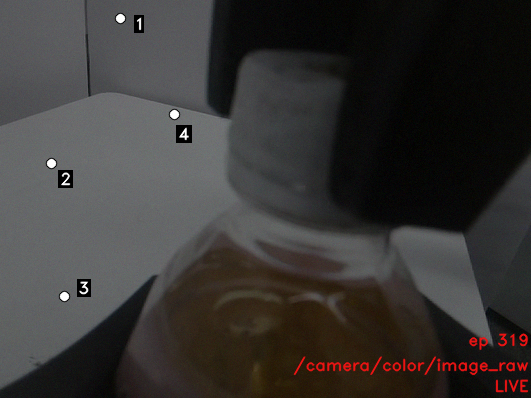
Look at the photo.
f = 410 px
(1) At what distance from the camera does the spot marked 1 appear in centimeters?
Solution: 64.2 cm.
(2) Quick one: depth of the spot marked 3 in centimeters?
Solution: 29.0 cm.
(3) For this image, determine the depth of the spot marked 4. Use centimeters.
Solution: 64.3 cm.
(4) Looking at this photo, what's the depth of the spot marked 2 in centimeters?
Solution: 45.5 cm.
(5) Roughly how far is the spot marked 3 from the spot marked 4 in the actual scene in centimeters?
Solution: 40.1 cm.
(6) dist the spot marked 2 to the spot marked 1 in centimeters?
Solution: 30.2 cm.
